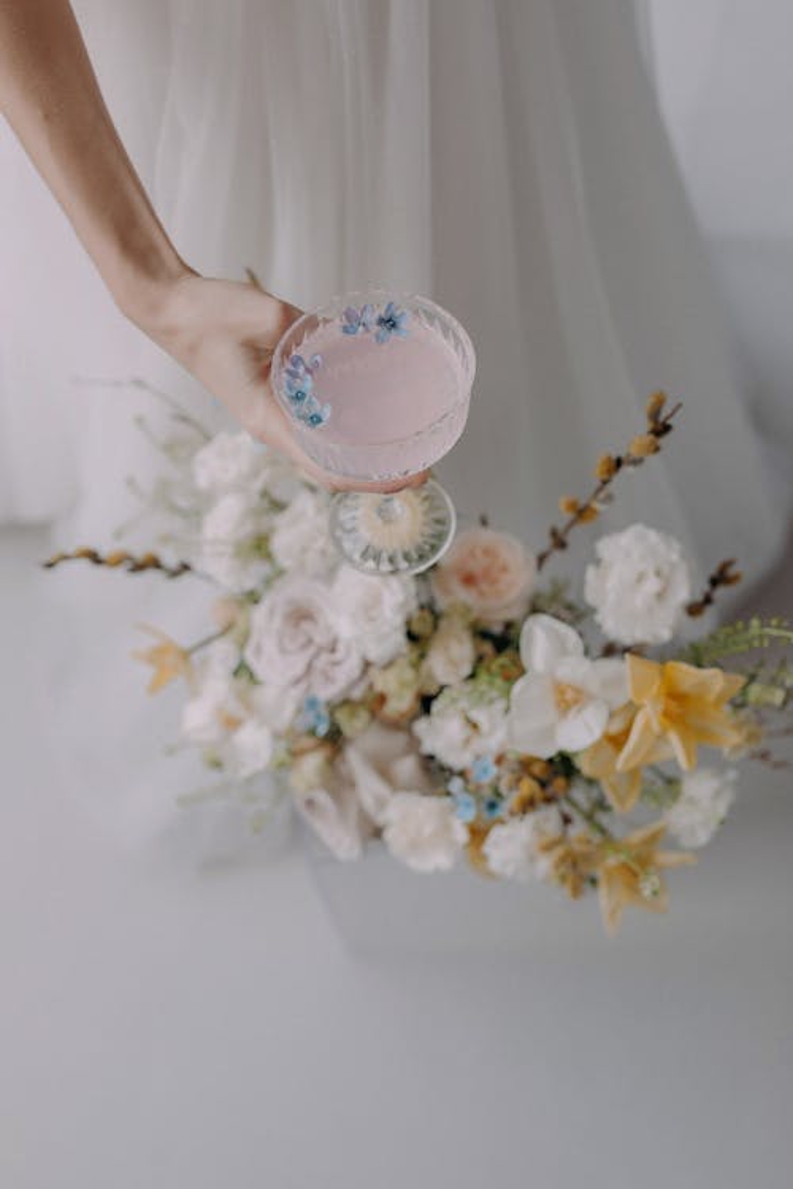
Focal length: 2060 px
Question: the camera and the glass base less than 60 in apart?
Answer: yes

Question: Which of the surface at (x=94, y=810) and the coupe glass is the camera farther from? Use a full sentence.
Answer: Between the surface at (x=94, y=810) and the coupe glass, the more distant from the lens is the surface at (x=94, y=810).

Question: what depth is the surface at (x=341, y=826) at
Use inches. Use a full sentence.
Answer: From the lens, the surface at (x=341, y=826) is about 46.2 in away.

